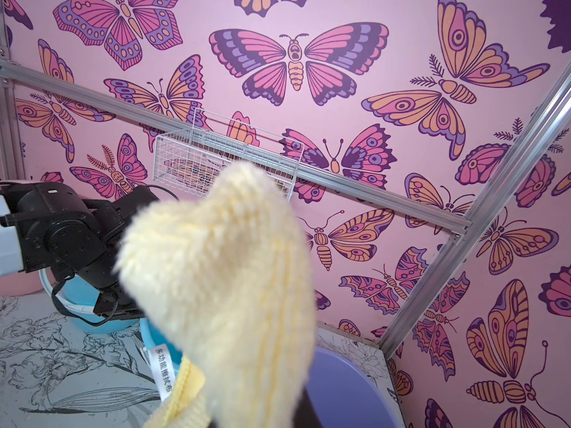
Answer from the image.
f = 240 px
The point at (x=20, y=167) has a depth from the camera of 63 centimeters.
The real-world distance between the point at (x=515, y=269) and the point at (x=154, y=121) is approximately 80 centimeters.
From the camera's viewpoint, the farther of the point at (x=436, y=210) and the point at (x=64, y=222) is the point at (x=436, y=210).
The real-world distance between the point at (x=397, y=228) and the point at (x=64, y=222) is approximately 65 centimeters.
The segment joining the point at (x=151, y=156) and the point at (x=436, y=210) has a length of 71 centimeters.
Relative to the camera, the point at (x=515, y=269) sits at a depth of 49 centimeters.
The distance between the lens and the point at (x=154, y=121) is 54 centimeters.
